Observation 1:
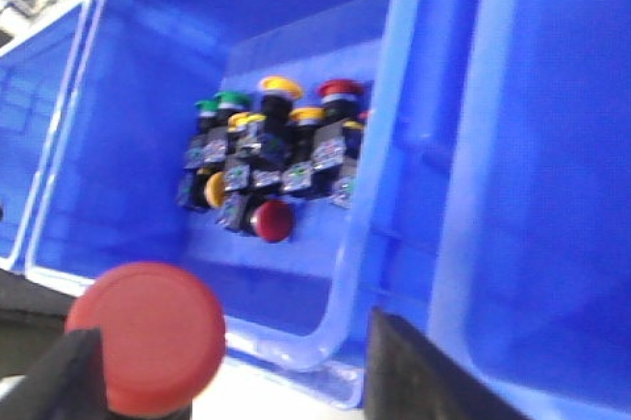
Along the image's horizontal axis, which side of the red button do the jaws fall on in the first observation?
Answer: Right.
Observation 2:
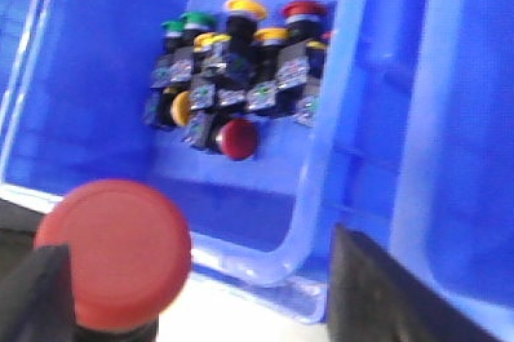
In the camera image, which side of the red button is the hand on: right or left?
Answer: Right.
